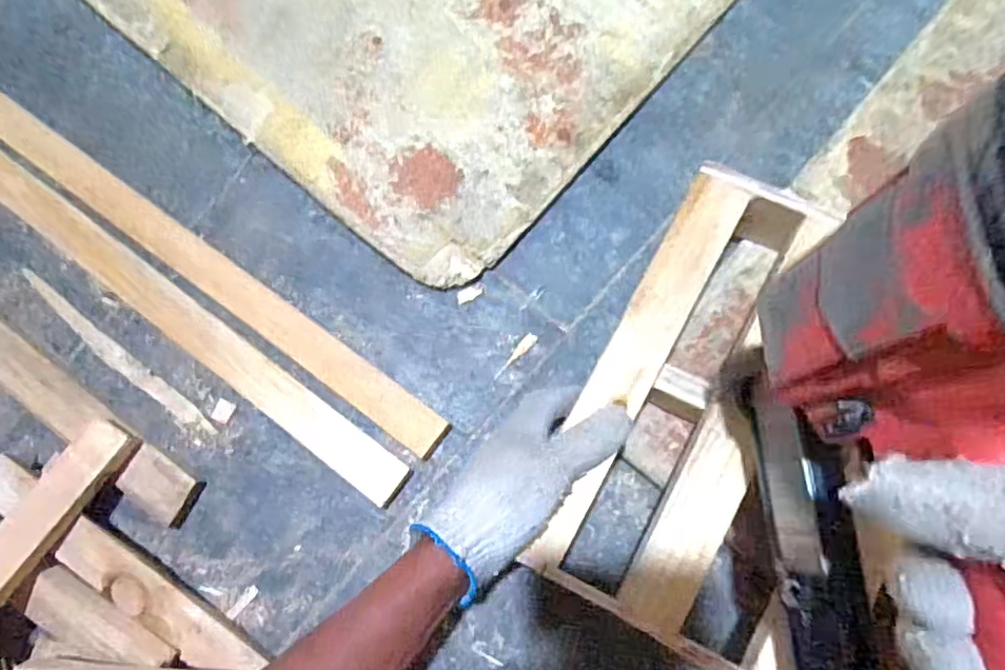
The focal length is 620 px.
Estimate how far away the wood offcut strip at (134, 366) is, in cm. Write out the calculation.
Endpoints: (27, 285), (217, 430)
Actual span ≈ 20.4 cm
Apparent span = √((217 - 27)² + (430 - 285)²) = 239 px
Distance from the camera = focal length × actual span / apparent span = 620 × 20.4 / 239 = 52.9 cm
